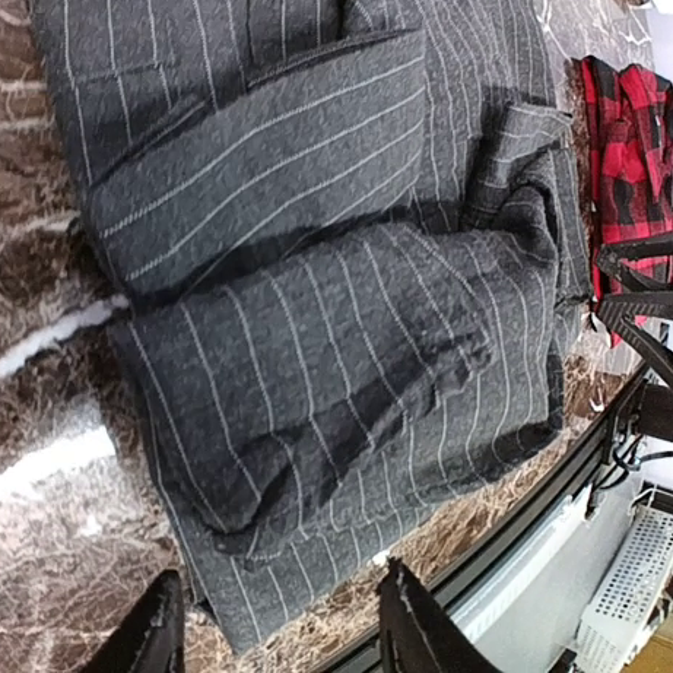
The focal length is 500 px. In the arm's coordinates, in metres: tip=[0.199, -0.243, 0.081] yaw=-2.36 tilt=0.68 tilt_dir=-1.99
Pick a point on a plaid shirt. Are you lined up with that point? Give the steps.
Plaid shirt: pixel (629, 102)
Going straight down, the gripper lands at: (215, 532)
Gap right in the picture ≈ 0.387 m
Gap up in the picture ≈ 0.182 m
Picture right, in the arm's axes = (cos(yaw), sin(yaw)) = (cos(-2.36), sin(-2.36)) = (-0.710, -0.704)
Picture up, in the arm's axes = (-sin(yaw), cos(yaw)) = (0.704, -0.710)
Move = gap right × picture right + gap up × picture up = 0.387 × (-0.710, -0.704) + 0.182 × (0.704, -0.710) = (-0.147, -0.402) m
New position = tip + move = (0.199, -0.243) + (-0.147, -0.402) = (0.052, -0.645) m
Distance to move = √((-0.147)² + (-0.402)²) = 0.428 m
Lined up (within 0.02 m)? 0.428 ≥ 0.02, so no
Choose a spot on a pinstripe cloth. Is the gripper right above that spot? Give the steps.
Pinstripe cloth: pixel (324, 177)
Going straight down, the gripper lands at: (215, 532)
Gap right in the picture ≈ 0.046 m
Gap up in the picture ≈ 0.085 m
Picture right, in the arm's axes = (cos(yaw), sin(yaw)) = (cos(-2.36), sin(-2.36)) = (-0.710, -0.704)
Picture up, in the arm's axes = (-sin(yaw), cos(yaw)) = (0.704, -0.710)
Move = gap right × picture right + gap up × picture up = 0.046 × (-0.710, -0.704) + 0.085 × (0.704, -0.710) = (0.027, -0.093) m
New position = tip + move = (0.199, -0.243) + (0.027, -0.093) = (0.226, -0.336) m
Distance to move = √(0.027² + (-0.093)²) = 0.097 m
Lined up (within 0.02 m)? 0.097 ≥ 0.02, so no
